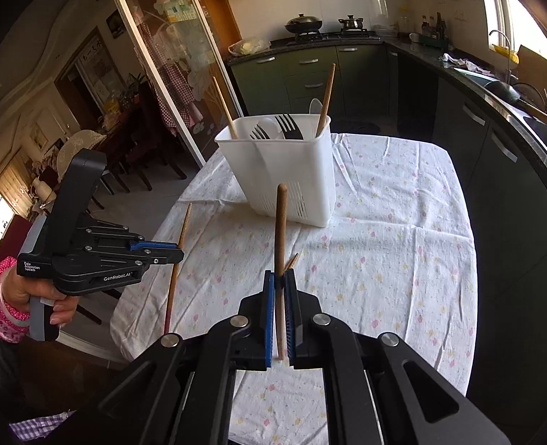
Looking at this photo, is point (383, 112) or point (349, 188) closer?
point (349, 188)

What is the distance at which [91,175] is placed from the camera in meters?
0.113

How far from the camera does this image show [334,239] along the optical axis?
307 millimetres

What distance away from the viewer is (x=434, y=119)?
0.758 metres

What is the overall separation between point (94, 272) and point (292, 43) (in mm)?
1949

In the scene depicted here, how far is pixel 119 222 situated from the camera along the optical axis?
1.850m

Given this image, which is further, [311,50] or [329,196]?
[311,50]

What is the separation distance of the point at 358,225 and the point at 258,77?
1.733 meters

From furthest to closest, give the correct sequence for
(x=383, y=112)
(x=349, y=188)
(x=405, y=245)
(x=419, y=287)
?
(x=383, y=112) > (x=349, y=188) > (x=405, y=245) > (x=419, y=287)

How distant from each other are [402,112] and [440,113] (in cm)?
66.2

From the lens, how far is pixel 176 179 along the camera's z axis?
194.9cm

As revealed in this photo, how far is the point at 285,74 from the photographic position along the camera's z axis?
1.494m

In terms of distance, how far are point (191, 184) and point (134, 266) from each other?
37.3 centimetres

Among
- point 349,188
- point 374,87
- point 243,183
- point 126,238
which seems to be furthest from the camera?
point 374,87

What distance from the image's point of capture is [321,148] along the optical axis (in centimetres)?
22.1

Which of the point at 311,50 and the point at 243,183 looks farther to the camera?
the point at 311,50

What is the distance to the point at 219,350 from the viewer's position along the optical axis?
62 mm

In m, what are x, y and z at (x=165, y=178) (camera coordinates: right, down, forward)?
(-1.096, -0.453, 2.034)

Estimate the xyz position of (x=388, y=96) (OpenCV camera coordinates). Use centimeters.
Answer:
(96.5, -106.0, 145.4)

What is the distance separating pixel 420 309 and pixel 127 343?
0.453 metres

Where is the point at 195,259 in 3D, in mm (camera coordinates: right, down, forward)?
(-133, 63, 357)

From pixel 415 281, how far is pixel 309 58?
173.8cm

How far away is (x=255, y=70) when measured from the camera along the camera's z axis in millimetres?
1488
